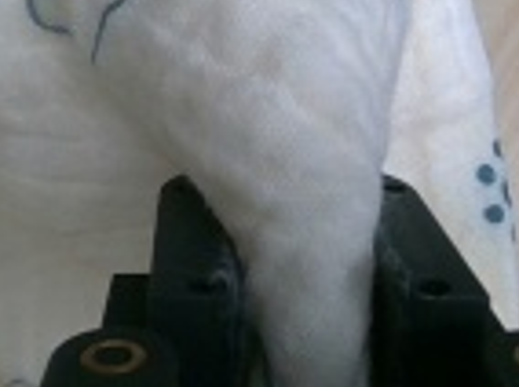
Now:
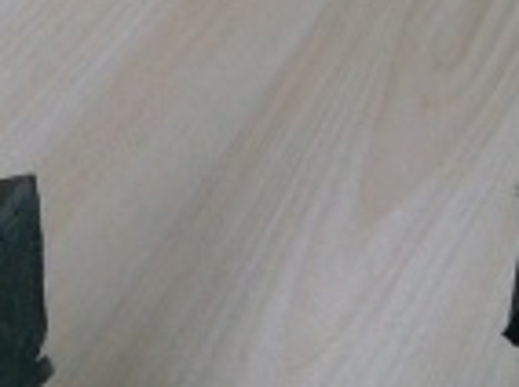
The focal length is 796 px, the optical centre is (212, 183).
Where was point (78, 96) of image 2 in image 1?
out of view
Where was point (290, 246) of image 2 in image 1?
out of view
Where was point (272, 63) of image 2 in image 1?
out of view
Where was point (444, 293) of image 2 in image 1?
out of view
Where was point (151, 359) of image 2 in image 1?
out of view
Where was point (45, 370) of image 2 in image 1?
out of view
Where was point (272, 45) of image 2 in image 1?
out of view
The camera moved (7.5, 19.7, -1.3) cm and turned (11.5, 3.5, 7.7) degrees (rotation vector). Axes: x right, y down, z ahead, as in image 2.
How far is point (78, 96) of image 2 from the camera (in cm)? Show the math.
Match in image 1: out of view, so can't triangulate
Depth by eye ≈ 17.6 cm
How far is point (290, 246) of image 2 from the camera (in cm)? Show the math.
Match in image 1: out of view, so can't triangulate
Depth by eye ≈ 18.0 cm
